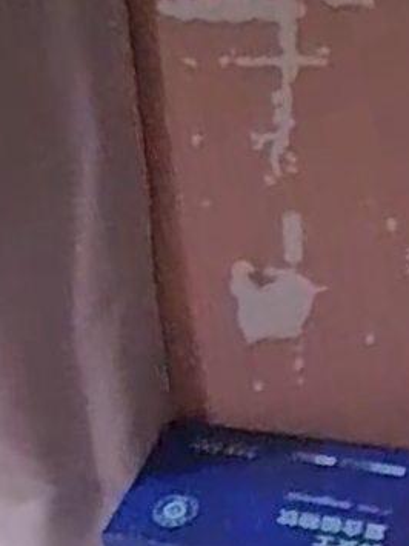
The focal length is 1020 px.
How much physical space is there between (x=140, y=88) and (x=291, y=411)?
0.32m

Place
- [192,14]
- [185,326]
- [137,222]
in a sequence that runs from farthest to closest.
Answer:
[185,326] → [137,222] → [192,14]

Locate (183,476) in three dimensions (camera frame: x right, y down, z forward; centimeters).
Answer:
(-1.6, 15.8, 79.1)

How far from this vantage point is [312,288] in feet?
2.62

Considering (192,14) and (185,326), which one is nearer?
(192,14)

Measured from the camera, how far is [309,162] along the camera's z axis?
0.73 meters

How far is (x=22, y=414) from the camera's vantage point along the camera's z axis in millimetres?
768

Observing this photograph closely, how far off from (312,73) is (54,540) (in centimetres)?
41.1

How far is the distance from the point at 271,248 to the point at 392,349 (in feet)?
0.44

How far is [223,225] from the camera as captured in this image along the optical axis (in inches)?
30.34

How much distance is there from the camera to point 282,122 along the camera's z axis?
72.0 centimetres

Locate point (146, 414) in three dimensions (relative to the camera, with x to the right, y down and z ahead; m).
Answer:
(-0.048, 0.119, 0.856)

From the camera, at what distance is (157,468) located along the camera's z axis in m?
0.81

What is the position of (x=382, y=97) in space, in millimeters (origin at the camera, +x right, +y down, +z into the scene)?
(123, -121, 698)

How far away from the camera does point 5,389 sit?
0.76m

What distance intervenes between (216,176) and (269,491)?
0.792ft

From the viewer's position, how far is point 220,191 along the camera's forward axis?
75.6 cm

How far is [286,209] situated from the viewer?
76.1cm

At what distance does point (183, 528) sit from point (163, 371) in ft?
0.48

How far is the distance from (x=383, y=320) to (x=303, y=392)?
94 mm

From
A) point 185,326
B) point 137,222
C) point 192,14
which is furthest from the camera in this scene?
point 185,326
